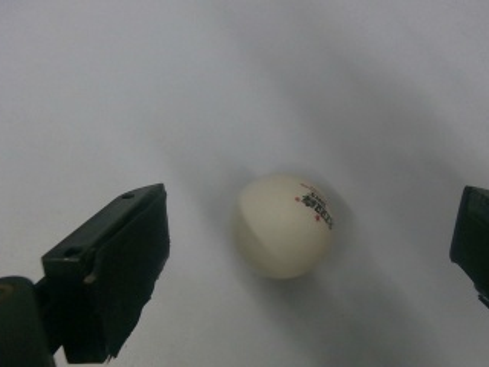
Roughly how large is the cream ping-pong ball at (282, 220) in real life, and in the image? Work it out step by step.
Actual size ~ 3.7 cm
Endpoints: (282, 175), (282, 277)
Size in the image = 277 - 175 = 102 px
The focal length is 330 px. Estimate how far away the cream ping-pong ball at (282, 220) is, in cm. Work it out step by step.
Depth = focal length * actual size / size in the image = 330 * 3.7 / 102 = 12.0 cm
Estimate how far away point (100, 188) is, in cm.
15.5
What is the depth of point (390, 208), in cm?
15.4
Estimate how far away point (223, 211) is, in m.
0.153
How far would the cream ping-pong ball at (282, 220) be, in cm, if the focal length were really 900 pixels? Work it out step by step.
Depth = focal length * actual size / size in the image = 900 * 3.7 / 102 = 32.6 cm
